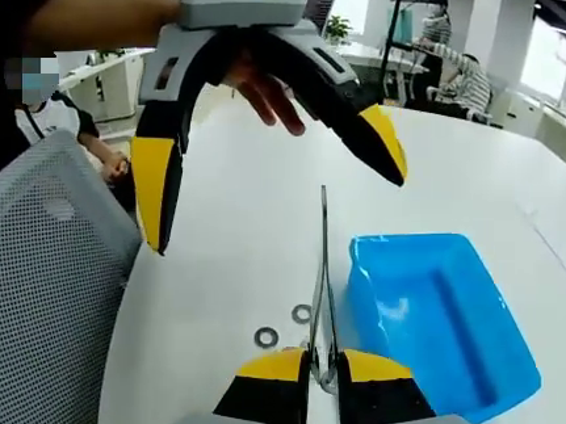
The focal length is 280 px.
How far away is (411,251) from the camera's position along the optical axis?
0.234m

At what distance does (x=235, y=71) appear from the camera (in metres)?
0.187

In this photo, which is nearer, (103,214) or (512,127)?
(103,214)

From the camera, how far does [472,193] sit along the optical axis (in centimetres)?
38.1

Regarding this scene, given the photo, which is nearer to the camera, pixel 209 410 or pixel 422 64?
pixel 209 410

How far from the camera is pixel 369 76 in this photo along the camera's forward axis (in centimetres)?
233.9

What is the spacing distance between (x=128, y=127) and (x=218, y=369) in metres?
3.037

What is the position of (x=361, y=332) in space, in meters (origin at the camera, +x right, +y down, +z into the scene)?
(0.061, 0.097, 0.200)

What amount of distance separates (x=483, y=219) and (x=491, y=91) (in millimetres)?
2076

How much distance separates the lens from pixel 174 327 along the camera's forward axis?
0.211m

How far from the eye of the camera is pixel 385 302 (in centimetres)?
23.0

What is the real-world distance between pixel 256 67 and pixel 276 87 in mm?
22

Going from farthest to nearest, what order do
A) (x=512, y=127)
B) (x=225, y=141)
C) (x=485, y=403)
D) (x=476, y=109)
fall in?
(x=512, y=127)
(x=476, y=109)
(x=225, y=141)
(x=485, y=403)

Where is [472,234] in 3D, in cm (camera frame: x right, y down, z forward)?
(24.8, 2.8, 30.5)

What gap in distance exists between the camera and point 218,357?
0.192 metres

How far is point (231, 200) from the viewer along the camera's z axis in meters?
0.348

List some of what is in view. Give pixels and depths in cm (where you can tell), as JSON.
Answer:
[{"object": "grey mesh chair", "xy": [25, 299]}, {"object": "container", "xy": [437, 313], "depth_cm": 21.6}]

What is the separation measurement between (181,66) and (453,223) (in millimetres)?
356
